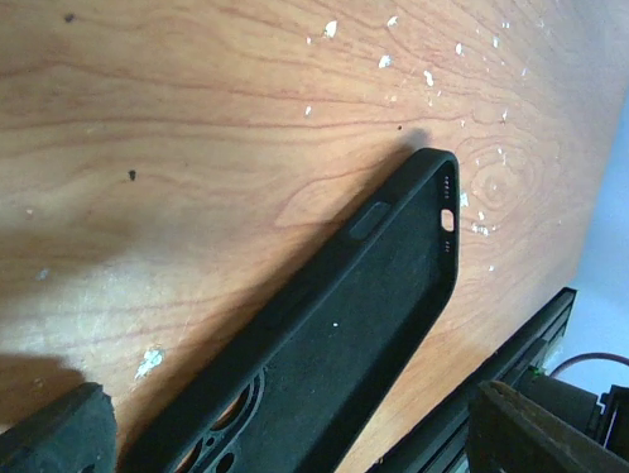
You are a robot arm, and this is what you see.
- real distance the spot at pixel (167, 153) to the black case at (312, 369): 90 millimeters.
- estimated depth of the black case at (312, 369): 157 millimeters.
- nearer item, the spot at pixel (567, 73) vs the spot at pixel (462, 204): The spot at pixel (462, 204).
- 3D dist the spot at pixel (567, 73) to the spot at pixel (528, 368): 273 millimeters.
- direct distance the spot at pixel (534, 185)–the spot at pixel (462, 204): 145 millimeters.
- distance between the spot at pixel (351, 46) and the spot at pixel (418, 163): 56 millimeters.
